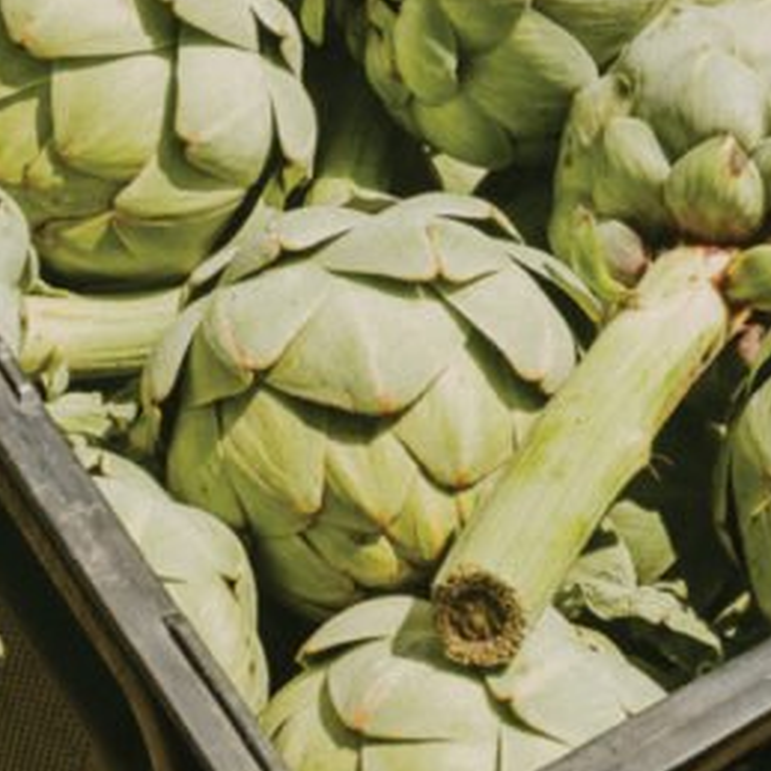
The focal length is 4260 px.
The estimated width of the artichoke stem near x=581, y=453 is 25 mm.
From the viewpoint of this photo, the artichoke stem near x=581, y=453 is 960 mm away.
